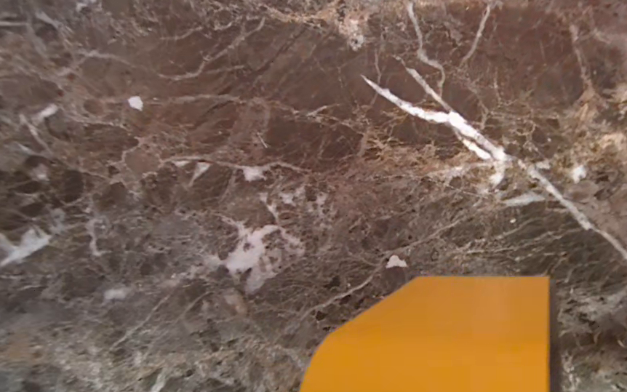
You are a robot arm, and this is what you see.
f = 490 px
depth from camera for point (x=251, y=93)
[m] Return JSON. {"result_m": 0.246}
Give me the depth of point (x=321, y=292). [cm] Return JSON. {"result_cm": 21.9}
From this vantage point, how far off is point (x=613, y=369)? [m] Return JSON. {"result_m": 0.199}
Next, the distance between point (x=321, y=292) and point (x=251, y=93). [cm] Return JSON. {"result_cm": 9.4}
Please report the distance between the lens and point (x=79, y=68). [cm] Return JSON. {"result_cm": 25.4}
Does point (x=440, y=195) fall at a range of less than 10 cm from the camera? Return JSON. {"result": false}
